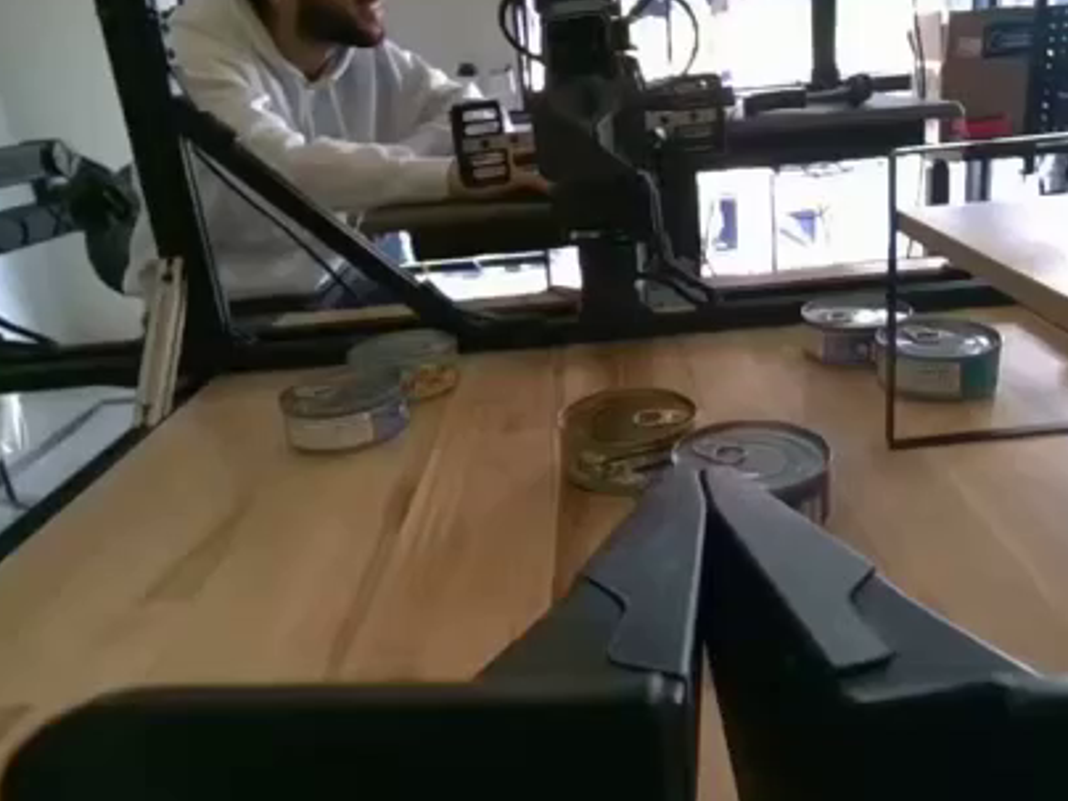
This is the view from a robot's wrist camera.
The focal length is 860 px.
Tell me how wide the gold-lidded tin at 625,424 is. Use inches. Leave out the unit. -> 2.7
The silver lid at 942,339 or the gold-lidded tin at 625,424: which one is nearer the camera? -> gold-lidded tin
Estimate the camera's range to the silver-lidded tin at 778,450. Use inches. Leave out the unit. -> 18.4
